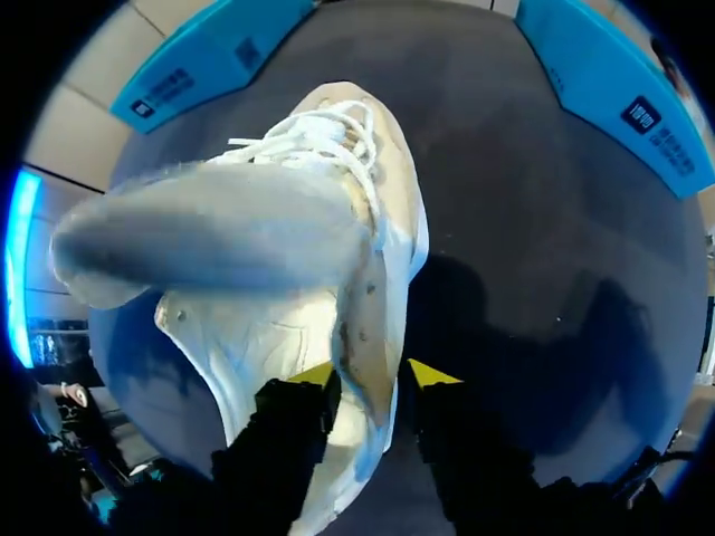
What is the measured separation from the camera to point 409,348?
16.3 centimetres

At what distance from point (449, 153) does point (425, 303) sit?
124 mm

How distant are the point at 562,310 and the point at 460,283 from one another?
98 millimetres

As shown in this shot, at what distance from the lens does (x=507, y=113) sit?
0.542 feet

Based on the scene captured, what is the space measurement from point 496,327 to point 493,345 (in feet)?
0.045

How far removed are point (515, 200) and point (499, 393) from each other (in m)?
0.156

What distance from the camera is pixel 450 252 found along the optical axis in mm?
164

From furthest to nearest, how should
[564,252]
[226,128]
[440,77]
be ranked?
[226,128]
[440,77]
[564,252]

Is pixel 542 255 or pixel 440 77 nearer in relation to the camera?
pixel 542 255

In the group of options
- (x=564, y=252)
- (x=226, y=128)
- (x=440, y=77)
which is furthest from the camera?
(x=226, y=128)

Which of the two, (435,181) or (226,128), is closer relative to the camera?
(435,181)

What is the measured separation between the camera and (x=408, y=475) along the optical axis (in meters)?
0.152

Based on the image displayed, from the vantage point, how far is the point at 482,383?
15.4 centimetres

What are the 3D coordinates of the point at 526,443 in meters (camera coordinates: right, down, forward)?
(0.142, 0.157, 0.140)

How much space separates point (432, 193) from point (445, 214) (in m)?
0.019

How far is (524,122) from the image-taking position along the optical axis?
162mm

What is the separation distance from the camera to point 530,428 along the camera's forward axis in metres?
0.142

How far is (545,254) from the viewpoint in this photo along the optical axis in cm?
15.3

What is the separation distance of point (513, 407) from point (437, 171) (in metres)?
0.204

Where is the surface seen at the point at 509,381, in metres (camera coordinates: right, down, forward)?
(0.108, 0.085, 0.150)

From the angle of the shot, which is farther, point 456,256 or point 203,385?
point 203,385

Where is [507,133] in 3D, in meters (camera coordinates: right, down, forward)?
(0.125, -0.132, 0.164)

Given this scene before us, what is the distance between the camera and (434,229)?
16.7cm
